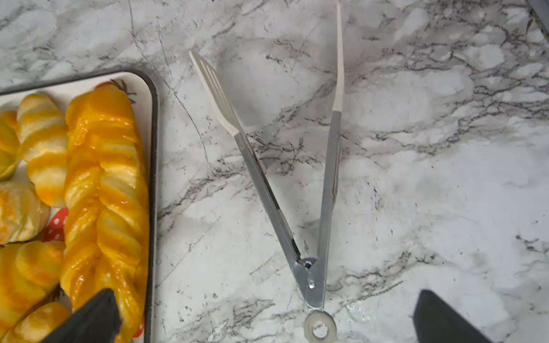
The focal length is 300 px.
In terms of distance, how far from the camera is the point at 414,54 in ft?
0.921

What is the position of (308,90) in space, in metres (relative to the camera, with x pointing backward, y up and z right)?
(-0.297, 0.078, 0.034)

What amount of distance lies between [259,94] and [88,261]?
0.216m

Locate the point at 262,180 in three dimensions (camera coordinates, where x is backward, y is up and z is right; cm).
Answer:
(-26.4, -0.6, -1.1)

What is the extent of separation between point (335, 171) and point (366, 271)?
0.083 meters

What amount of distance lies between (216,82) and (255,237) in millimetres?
146

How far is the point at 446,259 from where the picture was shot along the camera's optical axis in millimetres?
253

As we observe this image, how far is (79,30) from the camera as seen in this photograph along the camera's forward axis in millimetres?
373

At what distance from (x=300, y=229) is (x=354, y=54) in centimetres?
16.9

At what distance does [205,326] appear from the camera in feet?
0.940

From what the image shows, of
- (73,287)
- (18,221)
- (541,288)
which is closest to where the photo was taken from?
(541,288)

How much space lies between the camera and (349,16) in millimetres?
299

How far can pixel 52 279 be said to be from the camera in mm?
306

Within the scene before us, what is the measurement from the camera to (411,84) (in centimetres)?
27.8

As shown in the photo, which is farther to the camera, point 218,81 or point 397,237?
point 218,81

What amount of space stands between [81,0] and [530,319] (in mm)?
570

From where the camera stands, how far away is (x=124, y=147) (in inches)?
11.09

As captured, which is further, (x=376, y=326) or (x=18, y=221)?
(x=18, y=221)

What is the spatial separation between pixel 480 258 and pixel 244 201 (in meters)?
0.203

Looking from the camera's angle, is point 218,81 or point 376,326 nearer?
point 376,326

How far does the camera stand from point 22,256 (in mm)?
297

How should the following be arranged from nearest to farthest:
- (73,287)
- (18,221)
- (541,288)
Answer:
(541,288) < (73,287) < (18,221)

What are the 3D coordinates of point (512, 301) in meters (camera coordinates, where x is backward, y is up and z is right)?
(-0.241, -0.091, 0.181)
